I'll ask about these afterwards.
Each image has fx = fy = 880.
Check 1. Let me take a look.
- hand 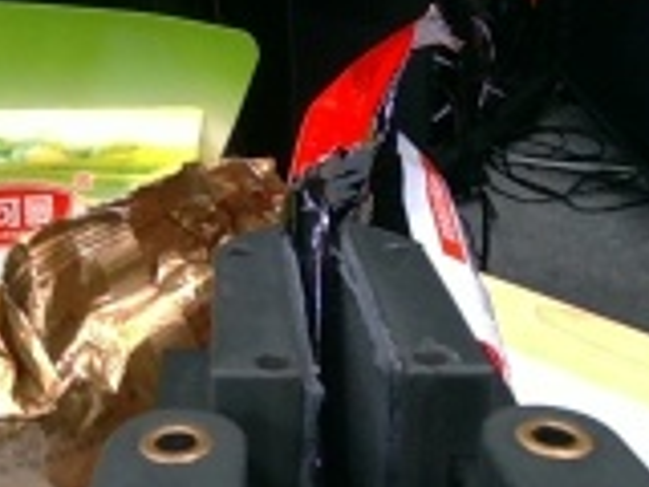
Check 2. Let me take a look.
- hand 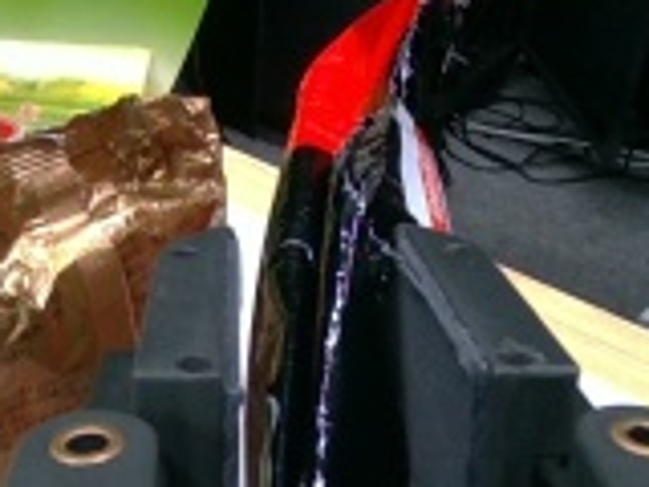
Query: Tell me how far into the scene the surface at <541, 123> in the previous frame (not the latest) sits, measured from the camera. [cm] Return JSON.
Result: {"estimate_cm": 210.4}
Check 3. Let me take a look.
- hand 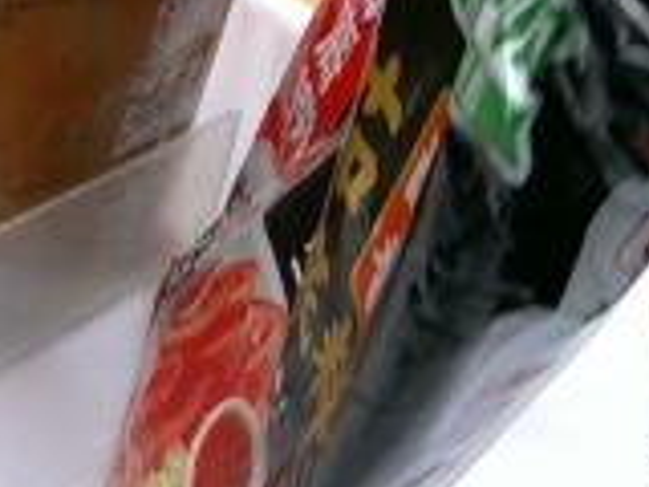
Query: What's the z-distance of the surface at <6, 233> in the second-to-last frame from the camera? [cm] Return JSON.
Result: {"estimate_cm": 16.4}
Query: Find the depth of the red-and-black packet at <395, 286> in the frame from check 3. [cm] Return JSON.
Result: {"estimate_cm": 8.8}
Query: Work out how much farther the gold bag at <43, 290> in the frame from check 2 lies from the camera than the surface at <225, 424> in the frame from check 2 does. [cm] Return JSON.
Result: {"estimate_cm": 8.9}
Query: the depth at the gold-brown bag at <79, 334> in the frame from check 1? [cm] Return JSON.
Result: {"estimate_cm": 16.0}
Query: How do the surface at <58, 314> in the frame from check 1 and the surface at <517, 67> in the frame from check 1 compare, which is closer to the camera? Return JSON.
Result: {"estimate": "surface at <58, 314> in the frame from check 1"}
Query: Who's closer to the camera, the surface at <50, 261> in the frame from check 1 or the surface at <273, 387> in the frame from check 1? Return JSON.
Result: {"estimate": "surface at <273, 387> in the frame from check 1"}
